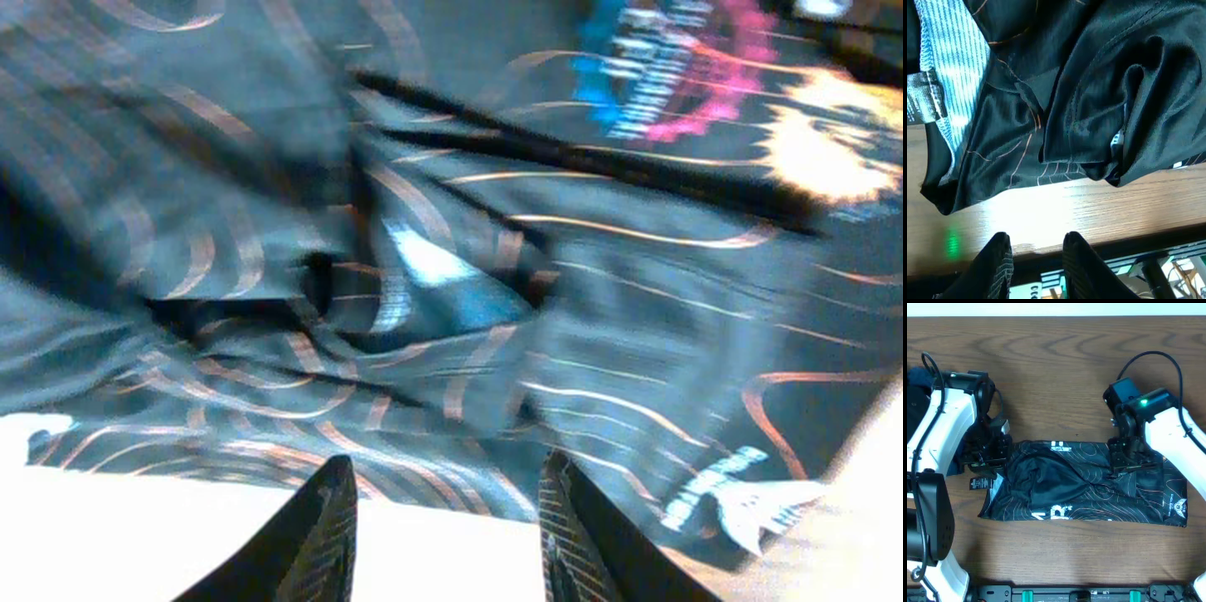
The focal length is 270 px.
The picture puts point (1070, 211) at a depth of ten inches.
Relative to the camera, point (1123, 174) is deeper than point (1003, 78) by two inches.
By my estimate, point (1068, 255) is three inches from the camera.
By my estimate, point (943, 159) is seven inches from the camera.
